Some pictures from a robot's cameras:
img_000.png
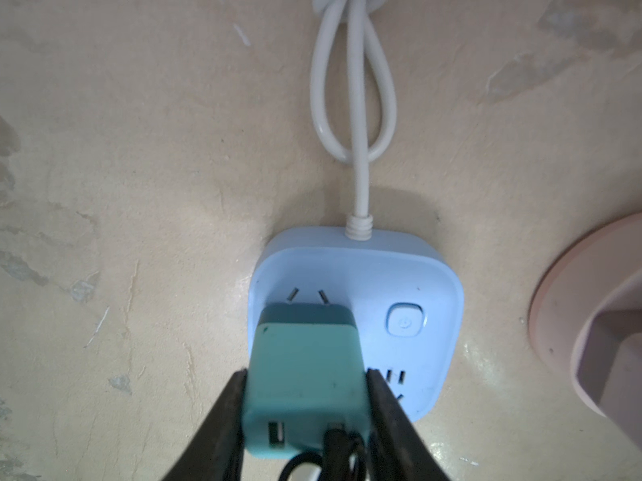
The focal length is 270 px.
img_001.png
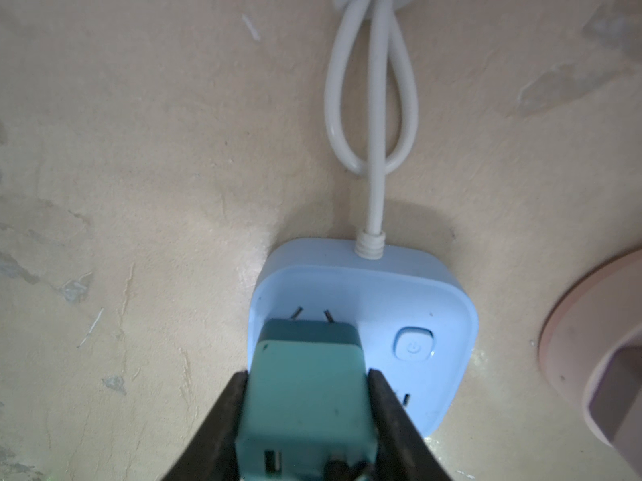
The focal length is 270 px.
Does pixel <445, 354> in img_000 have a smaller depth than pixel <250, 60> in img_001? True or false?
false

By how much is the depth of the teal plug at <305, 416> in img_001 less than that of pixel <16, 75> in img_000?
4.1 cm

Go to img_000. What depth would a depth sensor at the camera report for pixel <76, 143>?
about 12.7 cm

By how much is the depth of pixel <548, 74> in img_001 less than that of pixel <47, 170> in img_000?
2.3 cm

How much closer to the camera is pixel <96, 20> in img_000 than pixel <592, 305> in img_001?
2.3 cm

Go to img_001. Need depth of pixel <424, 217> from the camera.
about 13.1 cm

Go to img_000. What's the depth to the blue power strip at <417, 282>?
about 11.8 cm

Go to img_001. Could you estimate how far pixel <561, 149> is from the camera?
about 11.9 cm

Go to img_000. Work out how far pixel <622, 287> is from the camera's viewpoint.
about 12.3 cm

